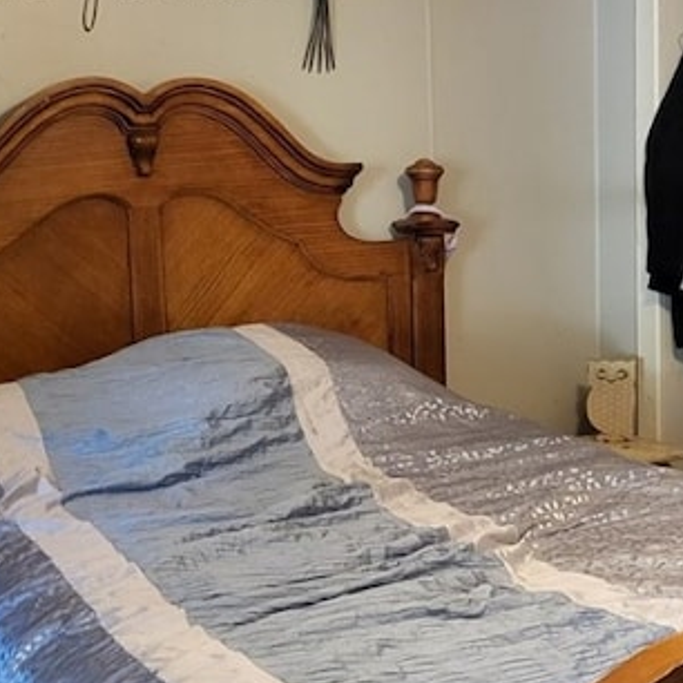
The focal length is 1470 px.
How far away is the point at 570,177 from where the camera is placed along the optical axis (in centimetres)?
382

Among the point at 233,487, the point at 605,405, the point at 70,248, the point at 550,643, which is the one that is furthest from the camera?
the point at 605,405

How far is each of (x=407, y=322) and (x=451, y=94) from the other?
1.90ft

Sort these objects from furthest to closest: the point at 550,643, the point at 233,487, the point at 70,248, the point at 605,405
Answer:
the point at 605,405
the point at 70,248
the point at 233,487
the point at 550,643

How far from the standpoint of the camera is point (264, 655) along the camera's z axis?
1905mm

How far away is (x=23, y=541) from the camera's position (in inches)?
95.9

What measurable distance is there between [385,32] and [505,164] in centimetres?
46

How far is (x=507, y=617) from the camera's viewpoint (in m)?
2.01

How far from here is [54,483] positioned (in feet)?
8.74

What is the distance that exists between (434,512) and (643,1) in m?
1.71

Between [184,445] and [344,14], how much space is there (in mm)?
1237

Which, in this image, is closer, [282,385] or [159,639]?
[159,639]

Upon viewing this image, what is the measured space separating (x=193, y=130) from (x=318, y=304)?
1.62ft

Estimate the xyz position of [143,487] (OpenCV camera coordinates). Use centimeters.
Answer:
(-35, 26, 268)

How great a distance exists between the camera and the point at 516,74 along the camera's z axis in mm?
3712

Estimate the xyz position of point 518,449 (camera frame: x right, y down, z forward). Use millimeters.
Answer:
(351, 214, 2884)

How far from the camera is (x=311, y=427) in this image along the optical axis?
113 inches

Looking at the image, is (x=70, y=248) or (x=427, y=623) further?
(x=70, y=248)

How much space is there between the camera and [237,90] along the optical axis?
10.9 ft

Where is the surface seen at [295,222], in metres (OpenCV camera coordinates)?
(-0.10, -0.27, 3.41)

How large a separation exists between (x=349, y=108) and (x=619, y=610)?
5.94 feet

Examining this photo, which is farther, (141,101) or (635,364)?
(635,364)

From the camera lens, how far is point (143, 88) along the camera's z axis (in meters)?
3.27
